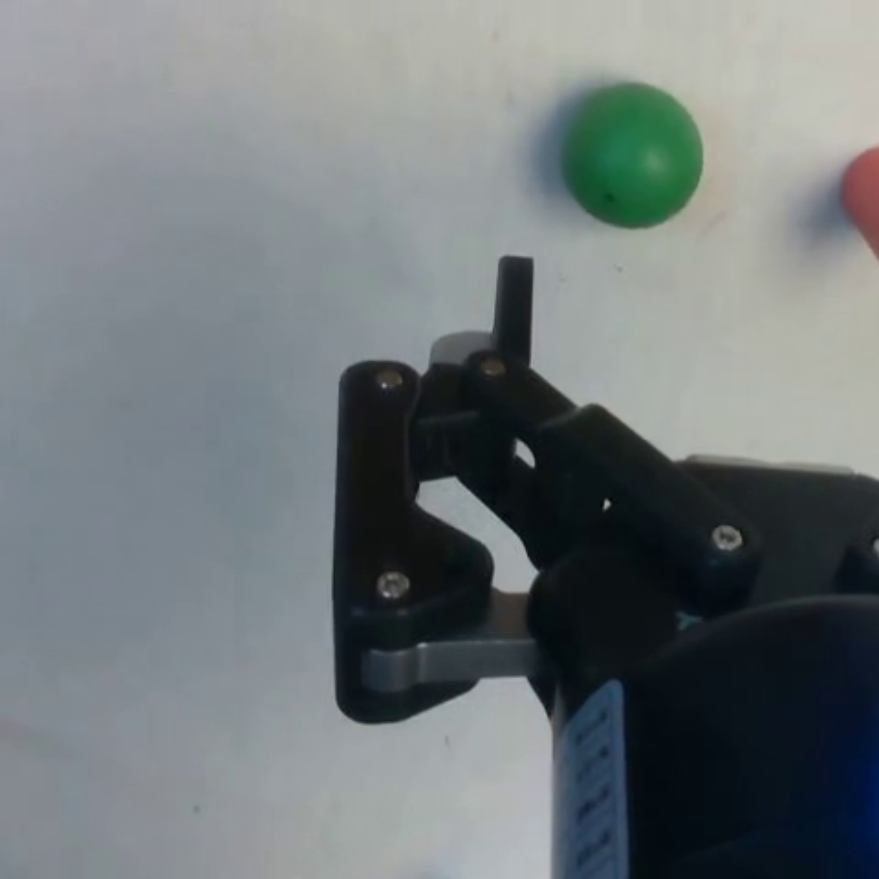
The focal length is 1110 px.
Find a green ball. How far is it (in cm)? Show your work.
Pixel: (632, 151)
Opposite edges: (601, 219), (665, 91)
Size in pixels = √((665 − 601)² + (219 − 91)²) = 143 px
Physical size ≈ 4.2 cm
Distance from the camera = focal length × physical size ÷ size in pixels = 1110 × 4.2 ÷ 143 = 32.6 cm
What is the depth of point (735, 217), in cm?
38.5
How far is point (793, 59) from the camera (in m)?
0.354
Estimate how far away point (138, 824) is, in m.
0.557
